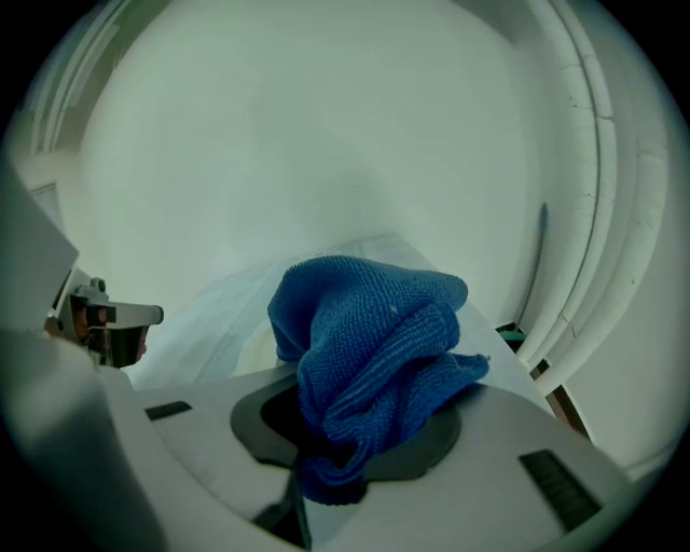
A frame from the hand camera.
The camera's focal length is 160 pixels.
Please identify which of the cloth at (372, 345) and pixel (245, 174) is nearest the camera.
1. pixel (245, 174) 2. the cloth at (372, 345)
2

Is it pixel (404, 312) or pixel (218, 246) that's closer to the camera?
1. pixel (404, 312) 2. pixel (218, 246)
1

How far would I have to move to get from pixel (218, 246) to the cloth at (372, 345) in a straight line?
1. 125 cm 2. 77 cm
2

